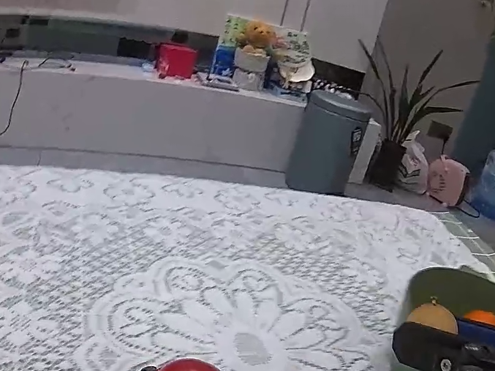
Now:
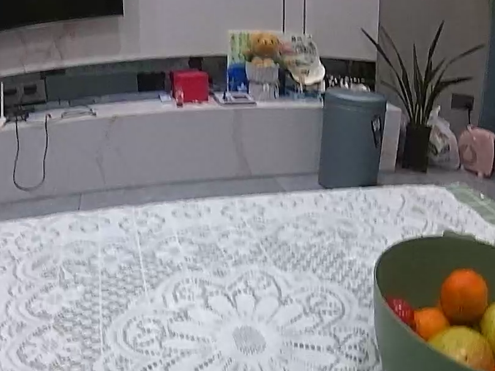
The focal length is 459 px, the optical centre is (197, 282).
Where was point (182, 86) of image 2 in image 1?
[168, 59]
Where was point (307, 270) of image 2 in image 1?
[307, 278]
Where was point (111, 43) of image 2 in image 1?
[105, 1]
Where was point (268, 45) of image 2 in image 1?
[263, 35]
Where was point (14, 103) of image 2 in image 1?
out of view
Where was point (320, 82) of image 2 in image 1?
[306, 83]
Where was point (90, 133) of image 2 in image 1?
[65, 88]
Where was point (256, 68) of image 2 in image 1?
[246, 56]
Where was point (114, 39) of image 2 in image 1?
out of view
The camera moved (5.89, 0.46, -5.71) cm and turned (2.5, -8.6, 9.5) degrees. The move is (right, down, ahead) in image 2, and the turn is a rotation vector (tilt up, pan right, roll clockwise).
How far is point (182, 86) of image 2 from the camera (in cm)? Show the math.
Match in image 1: (168, 59)
Lens distortion: too large to triangulate
Estimated depth ≈ 175.6 cm
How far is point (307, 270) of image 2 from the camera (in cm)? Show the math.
Match in image 1: (307, 278)
Lens distortion: small
Corrected for the turn = (307, 278) rotated by (-2.5, 8.6, -9.5) degrees = (382, 273)
Parallax in x = 382 - 307 = 75 px
Pixels from centre = 382 - 197 = 185 px
Depth = (focal length × move right - pixels from centre × move ahead) / parallax = (459 × 5.89 - 185 × (-5.71)) / 75 = (2703.51 - (-1056.35)) / 75 = 3759.86 / 75 = 50.1 cm
